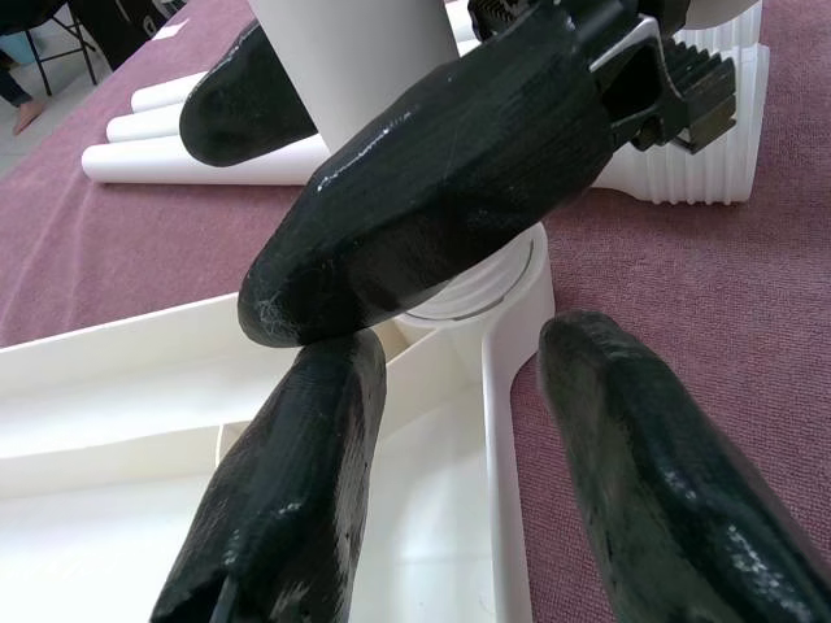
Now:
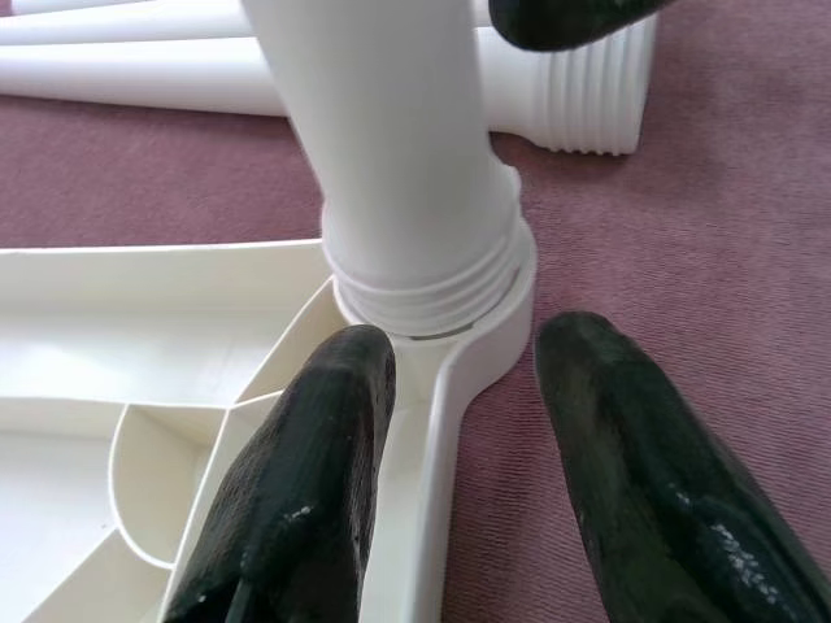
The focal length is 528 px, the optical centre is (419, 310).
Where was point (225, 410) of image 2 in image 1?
hidden
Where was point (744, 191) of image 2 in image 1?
out of view
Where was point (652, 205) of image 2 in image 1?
[775, 254]
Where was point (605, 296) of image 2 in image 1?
[733, 357]
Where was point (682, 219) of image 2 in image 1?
[813, 268]
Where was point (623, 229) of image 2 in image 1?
[745, 281]
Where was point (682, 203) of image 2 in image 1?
[811, 249]
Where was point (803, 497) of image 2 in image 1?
out of view
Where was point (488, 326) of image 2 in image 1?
moved
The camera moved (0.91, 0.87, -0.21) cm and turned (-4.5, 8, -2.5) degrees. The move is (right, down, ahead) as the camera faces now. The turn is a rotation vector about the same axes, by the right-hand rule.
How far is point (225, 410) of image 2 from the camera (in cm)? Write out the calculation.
Match in image 1: hidden, so can't triangulate
Depth by eye ≈ 13.4 cm
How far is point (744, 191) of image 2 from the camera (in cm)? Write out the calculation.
Match in image 1: out of view, so can't triangulate
Depth by eye ≈ 16.7 cm
